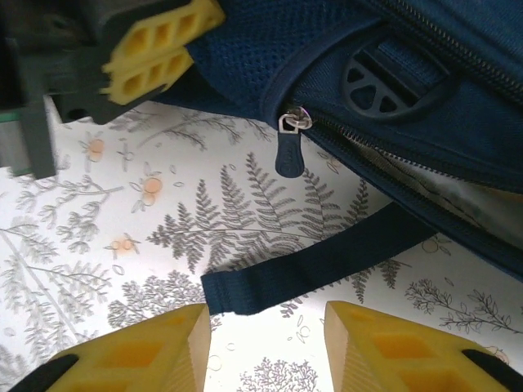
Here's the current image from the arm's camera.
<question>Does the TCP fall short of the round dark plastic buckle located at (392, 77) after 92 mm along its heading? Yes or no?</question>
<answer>no</answer>
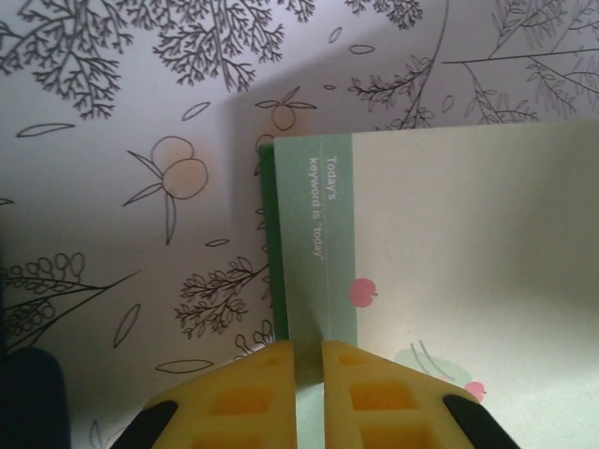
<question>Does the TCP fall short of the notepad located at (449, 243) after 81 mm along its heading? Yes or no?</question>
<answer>no</answer>
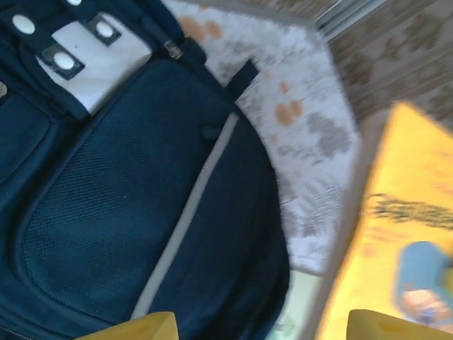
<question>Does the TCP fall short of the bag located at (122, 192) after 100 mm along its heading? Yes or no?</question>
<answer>yes</answer>
